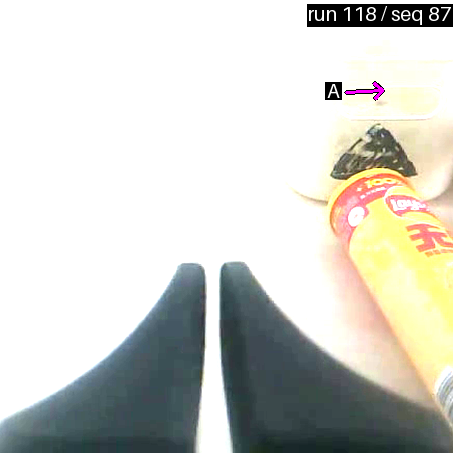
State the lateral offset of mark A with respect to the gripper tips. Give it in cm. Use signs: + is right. +13.6
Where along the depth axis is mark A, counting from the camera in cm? 42.1
